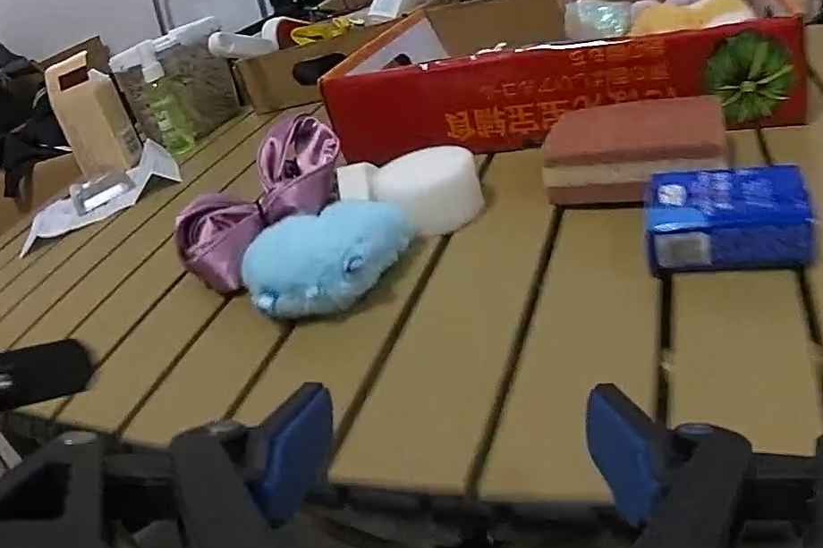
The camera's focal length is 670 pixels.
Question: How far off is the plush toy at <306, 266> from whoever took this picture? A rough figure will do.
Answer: 31 centimeters.

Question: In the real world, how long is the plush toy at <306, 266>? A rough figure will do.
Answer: 9 centimeters.

